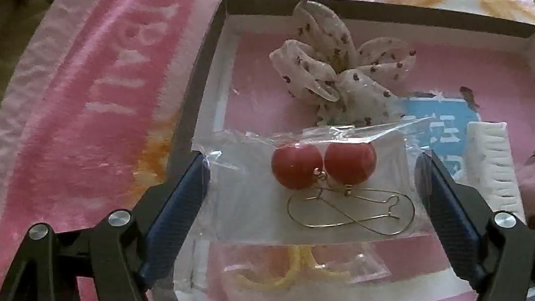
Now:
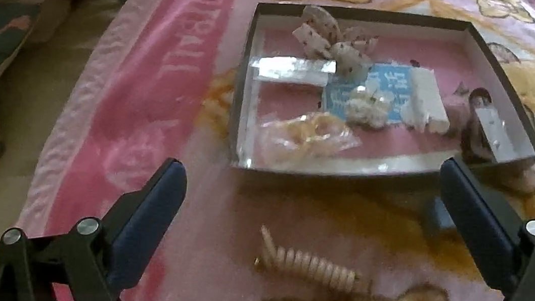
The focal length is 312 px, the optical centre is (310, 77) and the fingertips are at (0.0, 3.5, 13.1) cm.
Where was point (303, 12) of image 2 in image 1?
[295, 10]
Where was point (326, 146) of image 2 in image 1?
[329, 275]
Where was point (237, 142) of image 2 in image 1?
[177, 269]
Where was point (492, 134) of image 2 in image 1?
out of view
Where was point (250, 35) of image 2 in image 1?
[204, 56]
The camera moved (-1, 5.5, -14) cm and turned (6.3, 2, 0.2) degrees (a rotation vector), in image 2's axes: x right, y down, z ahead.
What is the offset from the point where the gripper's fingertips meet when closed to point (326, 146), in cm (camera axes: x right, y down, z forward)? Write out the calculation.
In image 1: (329, 275)
Lens distortion: too large to triangulate
Depth by eye ≈ 26.5 cm
Right of the camera ≈ 1.5 cm
Down from the camera ≈ 6.0 cm
From the fingertips = (right, down, depth) - fingertips = (1.5, 6.0, 26.5) - (0.0, 3.5, 13.1) = (1.5, 2.5, 13.4) cm
Is that point where the fingertips would close? no
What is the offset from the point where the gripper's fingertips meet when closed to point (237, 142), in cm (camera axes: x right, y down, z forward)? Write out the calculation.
In image 1: (177, 269)
Lens distortion: too large to triangulate
Depth by eye ≈ 24.5 cm
Right of the camera ≈ -5.9 cm
Down from the camera ≈ 5.3 cm
From the fingertips = (right, down, depth) - fingertips = (-5.9, 5.3, 24.5) - (0.0, 3.5, 13.1) = (-5.9, 1.8, 11.4) cm
Is that point where the fingertips would close? no
